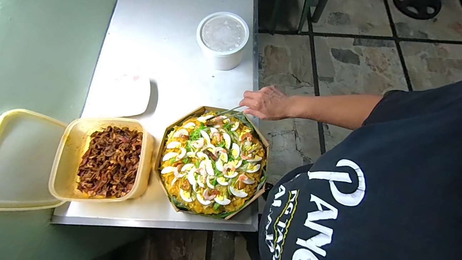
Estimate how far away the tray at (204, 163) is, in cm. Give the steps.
Edge pixels: (154, 163), (267, 163)
Physical size: about 32.9 cm
Size in pixels = 267 - 154 = 113 px
Focal length: about 200 px
Distance = focal length * physical size / size in pixels = 200 * 32.9 / 113 = 58.2 cm
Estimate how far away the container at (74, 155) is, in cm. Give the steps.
Edge pixels: (52, 163), (151, 163)
Physical size: about 27.2 cm
Size in pixels = 151 - 52 = 99 px
Distance = focal length * physical size / size in pixels = 200 * 27.2 / 99 = 54.9 cm
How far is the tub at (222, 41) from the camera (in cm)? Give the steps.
Edge pixels: (222, 11), (222, 70)
Physical size: about 20.2 cm
Size in pixels = 70 - 11 = 59 px
Distance = focal length * physical size / size in pixels = 200 * 20.2 / 59 = 68.5 cm
